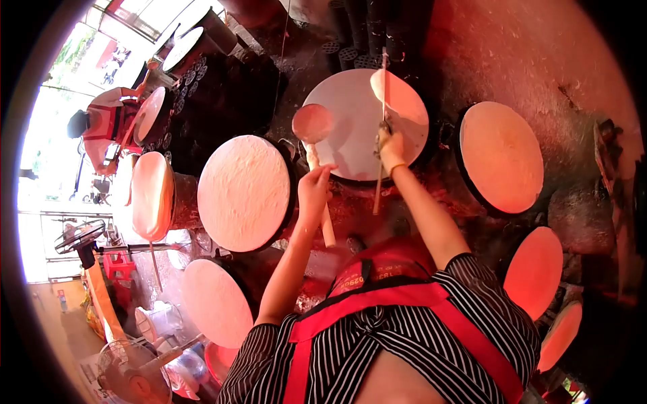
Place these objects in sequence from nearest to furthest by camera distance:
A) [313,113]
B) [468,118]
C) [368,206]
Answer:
[313,113]
[468,118]
[368,206]

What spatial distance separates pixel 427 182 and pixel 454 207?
0.663ft

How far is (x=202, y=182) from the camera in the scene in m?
0.645

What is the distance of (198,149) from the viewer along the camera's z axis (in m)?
1.043

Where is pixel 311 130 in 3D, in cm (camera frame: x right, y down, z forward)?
(-6.1, -19.1, 48.6)

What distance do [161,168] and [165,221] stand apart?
0.218 m

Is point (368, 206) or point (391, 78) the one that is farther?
point (368, 206)

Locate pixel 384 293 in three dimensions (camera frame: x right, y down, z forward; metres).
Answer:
(0.068, 0.123, 0.271)

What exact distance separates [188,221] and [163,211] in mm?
185

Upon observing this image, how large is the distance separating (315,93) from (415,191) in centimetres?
43.2

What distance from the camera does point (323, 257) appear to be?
1.413m

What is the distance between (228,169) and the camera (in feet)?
2.032

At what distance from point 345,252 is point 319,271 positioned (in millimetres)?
244

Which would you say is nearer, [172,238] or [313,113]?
[313,113]

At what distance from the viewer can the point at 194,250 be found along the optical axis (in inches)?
60.81

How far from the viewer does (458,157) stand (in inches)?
21.10

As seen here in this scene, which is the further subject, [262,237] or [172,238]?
[172,238]

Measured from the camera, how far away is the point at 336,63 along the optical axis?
3.143ft

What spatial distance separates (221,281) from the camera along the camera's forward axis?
609 mm

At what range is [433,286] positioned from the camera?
0.267 meters

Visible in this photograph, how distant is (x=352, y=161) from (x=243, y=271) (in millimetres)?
552

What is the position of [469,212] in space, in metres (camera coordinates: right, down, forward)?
(0.521, 0.020, 0.690)

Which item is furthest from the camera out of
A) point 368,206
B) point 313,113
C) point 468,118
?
point 368,206
